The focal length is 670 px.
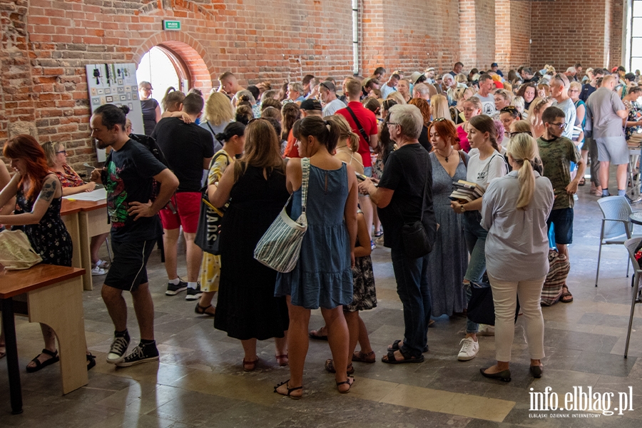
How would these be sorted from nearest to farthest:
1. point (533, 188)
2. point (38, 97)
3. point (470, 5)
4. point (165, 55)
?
point (533, 188)
point (38, 97)
point (165, 55)
point (470, 5)

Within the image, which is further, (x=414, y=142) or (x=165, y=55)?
(x=165, y=55)

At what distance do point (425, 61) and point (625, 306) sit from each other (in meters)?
12.8

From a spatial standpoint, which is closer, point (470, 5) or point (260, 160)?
point (260, 160)

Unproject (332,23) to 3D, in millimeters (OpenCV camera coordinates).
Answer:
(241, -3909, 13820)

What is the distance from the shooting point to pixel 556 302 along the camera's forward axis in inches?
212

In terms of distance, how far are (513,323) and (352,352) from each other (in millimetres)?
982

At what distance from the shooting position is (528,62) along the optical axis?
78.7 ft

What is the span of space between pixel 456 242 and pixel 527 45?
20993 mm

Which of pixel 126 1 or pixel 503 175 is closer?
pixel 503 175

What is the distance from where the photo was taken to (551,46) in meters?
24.1

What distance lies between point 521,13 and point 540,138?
1942 cm

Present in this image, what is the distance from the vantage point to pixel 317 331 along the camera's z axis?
15.8 ft

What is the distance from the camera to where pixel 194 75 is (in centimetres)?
1048

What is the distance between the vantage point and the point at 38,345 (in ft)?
15.9

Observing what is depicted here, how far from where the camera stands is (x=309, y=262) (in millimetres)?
3666

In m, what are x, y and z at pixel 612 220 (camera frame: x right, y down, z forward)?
(2.51, 0.06, 5.80)

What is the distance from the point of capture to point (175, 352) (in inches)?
182

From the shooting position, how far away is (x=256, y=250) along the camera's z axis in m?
3.71

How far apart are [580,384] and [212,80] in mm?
7933

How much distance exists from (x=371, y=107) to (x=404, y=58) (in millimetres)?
9113

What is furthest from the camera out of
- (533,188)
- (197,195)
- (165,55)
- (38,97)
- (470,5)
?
(470,5)

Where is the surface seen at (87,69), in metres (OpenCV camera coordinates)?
(-2.89, -1.78, 8.34)
